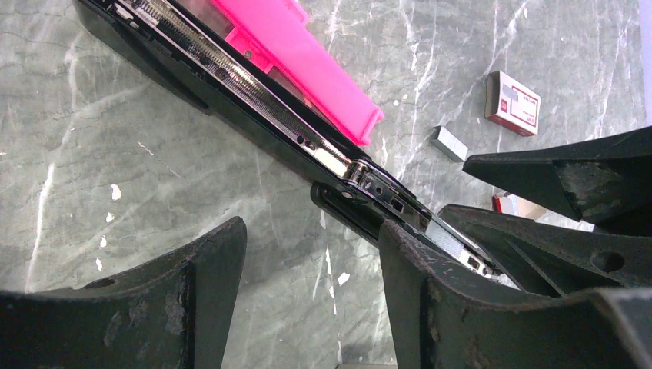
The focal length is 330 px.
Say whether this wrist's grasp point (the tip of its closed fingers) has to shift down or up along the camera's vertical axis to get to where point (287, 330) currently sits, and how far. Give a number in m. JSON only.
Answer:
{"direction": "down", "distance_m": 0.061}

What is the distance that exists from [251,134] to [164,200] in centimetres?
5.2

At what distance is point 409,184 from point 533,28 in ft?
0.786

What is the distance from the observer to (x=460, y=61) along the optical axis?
0.871ft

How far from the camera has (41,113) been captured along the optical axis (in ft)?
0.420

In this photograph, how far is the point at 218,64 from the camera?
14.3 centimetres

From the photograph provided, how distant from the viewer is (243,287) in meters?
0.169

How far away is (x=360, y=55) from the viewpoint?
0.695 ft

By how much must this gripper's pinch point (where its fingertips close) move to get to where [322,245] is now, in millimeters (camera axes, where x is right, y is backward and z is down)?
(5, -44, 17)

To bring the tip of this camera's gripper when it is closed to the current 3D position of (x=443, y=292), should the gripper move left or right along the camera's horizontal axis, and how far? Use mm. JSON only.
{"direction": "right", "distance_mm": 32}

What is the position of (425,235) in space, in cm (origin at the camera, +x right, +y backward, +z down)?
(6.0, -20.0, 2.9)

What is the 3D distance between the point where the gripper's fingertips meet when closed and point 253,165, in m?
0.048

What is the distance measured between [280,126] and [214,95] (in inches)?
1.27

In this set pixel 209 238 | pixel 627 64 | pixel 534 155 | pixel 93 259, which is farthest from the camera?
pixel 627 64

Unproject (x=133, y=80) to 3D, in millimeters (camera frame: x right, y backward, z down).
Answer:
(-84, -145, -47)

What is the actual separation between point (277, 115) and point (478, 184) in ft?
0.634

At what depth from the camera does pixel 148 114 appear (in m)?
0.147

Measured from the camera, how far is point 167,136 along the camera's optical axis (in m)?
0.152

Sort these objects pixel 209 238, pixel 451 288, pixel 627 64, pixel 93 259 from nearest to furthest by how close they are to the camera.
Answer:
1. pixel 451 288
2. pixel 209 238
3. pixel 93 259
4. pixel 627 64

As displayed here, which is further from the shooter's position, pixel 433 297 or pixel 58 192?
pixel 58 192

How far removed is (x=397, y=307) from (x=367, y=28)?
0.176 meters

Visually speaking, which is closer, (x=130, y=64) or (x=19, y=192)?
(x=19, y=192)

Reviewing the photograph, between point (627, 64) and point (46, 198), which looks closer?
point (46, 198)

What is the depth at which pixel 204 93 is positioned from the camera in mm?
150

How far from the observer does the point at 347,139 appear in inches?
6.78

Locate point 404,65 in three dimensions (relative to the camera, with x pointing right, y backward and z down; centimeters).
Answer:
(5.5, -23.2, -8.5)

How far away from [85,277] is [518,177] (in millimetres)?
214
